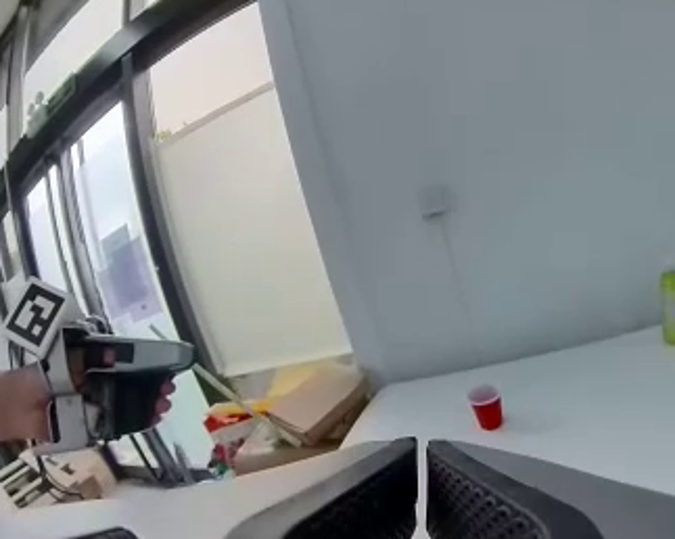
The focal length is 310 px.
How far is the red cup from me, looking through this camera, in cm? 52.5 cm
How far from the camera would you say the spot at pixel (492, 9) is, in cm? 72.5 cm
